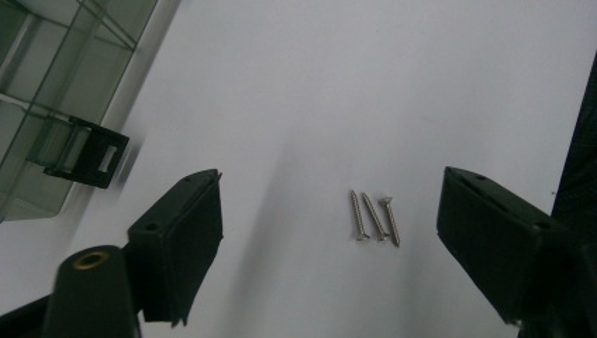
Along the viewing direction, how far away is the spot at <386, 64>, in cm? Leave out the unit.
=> 15.9
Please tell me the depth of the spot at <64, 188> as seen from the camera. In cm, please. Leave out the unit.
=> 14.5
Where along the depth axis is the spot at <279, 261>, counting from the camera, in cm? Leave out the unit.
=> 14.8
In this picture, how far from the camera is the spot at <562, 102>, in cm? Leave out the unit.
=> 15.4
